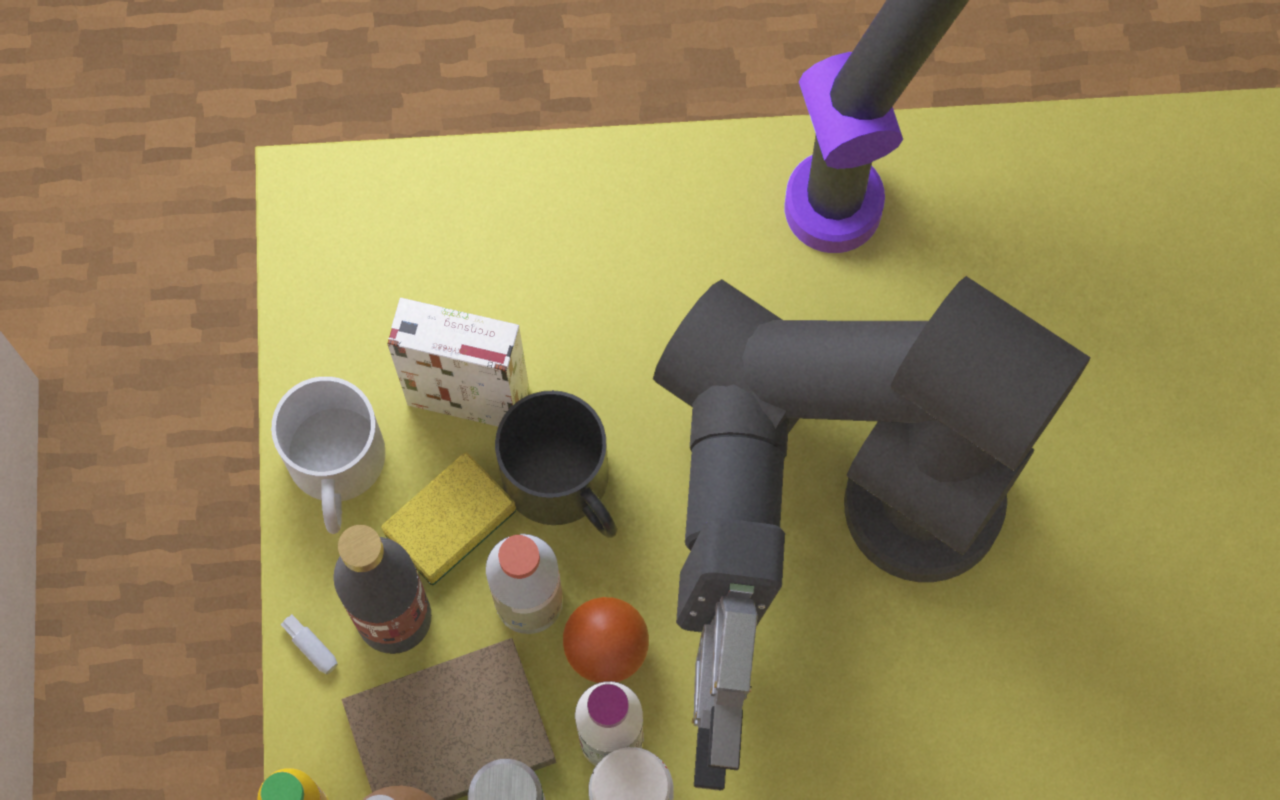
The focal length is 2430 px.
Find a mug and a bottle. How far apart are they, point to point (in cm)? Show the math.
Mug: at (329, 442), depth ≈ 195.7 cm
Bottle: at (525, 583), depth ≈ 179.4 cm
Gap across the image ≈ 19.4 cm
Depth gap = 195.7 − 179.4 = 16.3 cm
Straight-line distance = √(gap across the image² + depth gap²) = √(19.4² + 16.3²) = 25.3 cm
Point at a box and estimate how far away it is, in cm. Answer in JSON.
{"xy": [457, 362], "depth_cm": 182.2}
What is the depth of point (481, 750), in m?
1.863
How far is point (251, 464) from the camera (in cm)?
258.6
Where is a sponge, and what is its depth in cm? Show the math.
Pixel: (449, 518)
Edge pixels: (423, 489), (475, 547)
Span in the image = √((475 − 423)² + (547 − 489)²) = 78 px
Real span ≈ 6.2 cm
Distance from the camera = focal length × real span / span in the image = 2430 × 6.2 / 78 = 193.2 cm
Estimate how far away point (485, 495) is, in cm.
192.0
